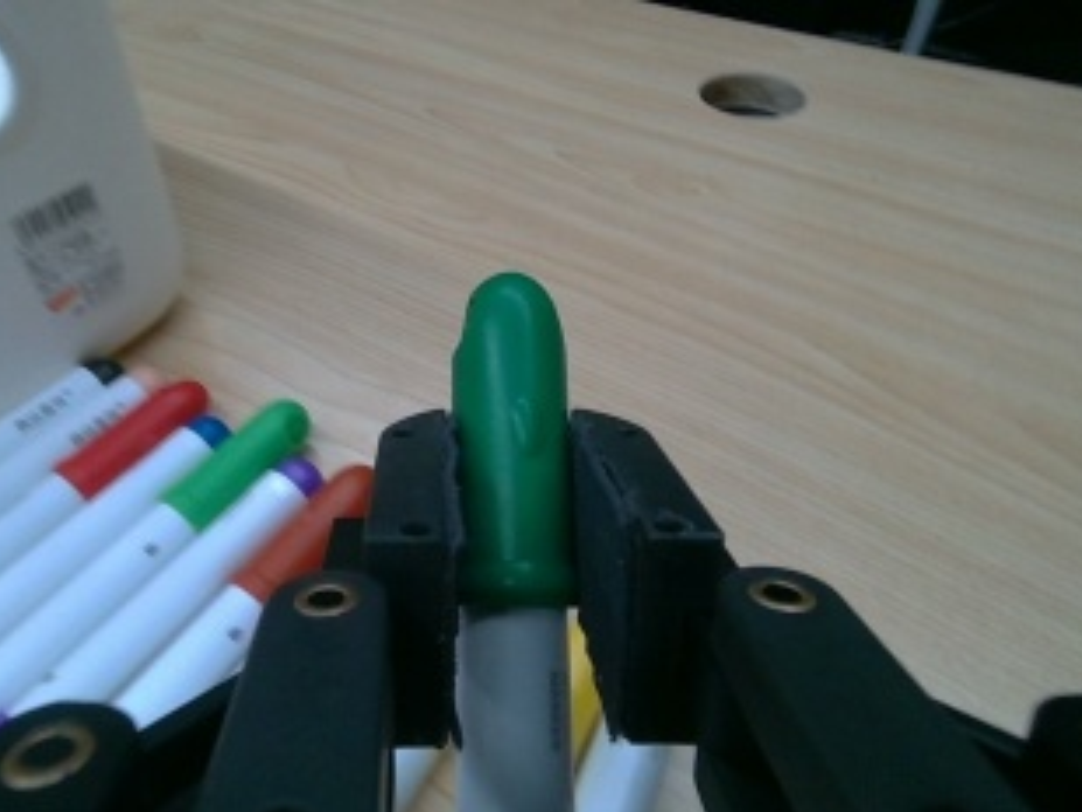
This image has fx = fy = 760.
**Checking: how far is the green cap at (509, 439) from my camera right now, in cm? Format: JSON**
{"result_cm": 9.6}

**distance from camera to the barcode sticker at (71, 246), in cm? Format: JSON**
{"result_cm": 21.3}

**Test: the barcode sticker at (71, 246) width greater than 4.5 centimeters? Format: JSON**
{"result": false}

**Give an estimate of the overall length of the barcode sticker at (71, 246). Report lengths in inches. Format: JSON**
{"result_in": 1.4}

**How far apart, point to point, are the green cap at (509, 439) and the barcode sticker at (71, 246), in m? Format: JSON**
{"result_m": 0.170}

